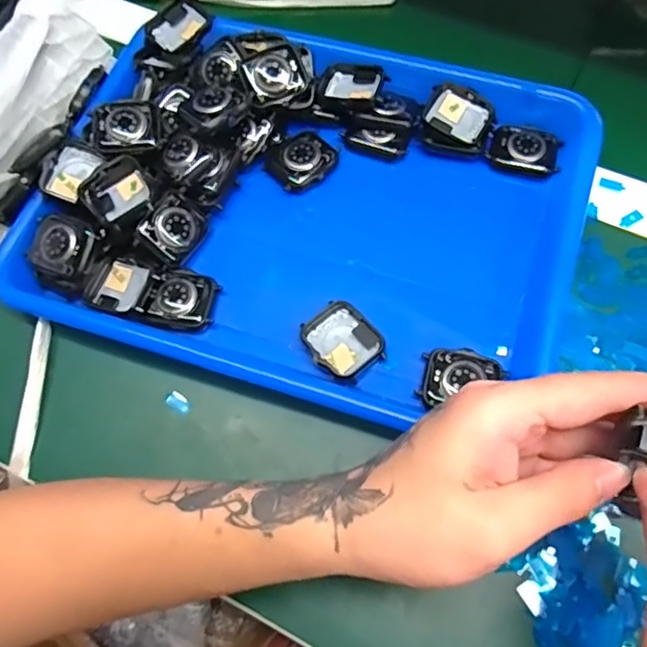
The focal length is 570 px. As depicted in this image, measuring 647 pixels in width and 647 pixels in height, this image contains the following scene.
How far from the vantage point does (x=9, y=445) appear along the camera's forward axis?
1.079ft

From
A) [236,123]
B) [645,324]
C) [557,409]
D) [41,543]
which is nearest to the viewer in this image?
[557,409]

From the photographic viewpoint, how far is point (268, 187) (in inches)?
15.11

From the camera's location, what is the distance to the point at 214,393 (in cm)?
34.1

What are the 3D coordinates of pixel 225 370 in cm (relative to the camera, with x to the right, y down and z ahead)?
(-5.8, 2.8, 34.2)

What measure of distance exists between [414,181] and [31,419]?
0.281 metres

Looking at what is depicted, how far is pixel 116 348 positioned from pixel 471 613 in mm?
250

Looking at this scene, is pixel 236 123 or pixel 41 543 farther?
pixel 236 123

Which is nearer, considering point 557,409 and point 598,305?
point 557,409

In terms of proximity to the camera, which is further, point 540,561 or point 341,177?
point 341,177

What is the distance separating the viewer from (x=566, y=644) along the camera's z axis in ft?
0.907

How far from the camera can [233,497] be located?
0.806 feet

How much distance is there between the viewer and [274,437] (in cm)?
33.1

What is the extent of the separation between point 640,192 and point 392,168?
0.165 m

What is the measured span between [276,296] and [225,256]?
0.045 meters

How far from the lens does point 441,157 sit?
388 mm

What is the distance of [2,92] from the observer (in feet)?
1.211

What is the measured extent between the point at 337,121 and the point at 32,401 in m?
0.267

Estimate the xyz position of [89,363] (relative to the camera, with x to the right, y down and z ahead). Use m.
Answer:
(-0.142, 0.024, 0.351)

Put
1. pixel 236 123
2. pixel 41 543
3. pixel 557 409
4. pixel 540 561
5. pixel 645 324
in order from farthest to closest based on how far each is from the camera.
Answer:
1. pixel 236 123
2. pixel 645 324
3. pixel 540 561
4. pixel 41 543
5. pixel 557 409

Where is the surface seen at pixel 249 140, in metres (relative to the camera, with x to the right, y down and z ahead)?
(-0.050, -0.123, 0.386)

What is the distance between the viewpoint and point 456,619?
0.290 meters

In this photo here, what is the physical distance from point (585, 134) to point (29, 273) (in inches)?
14.18
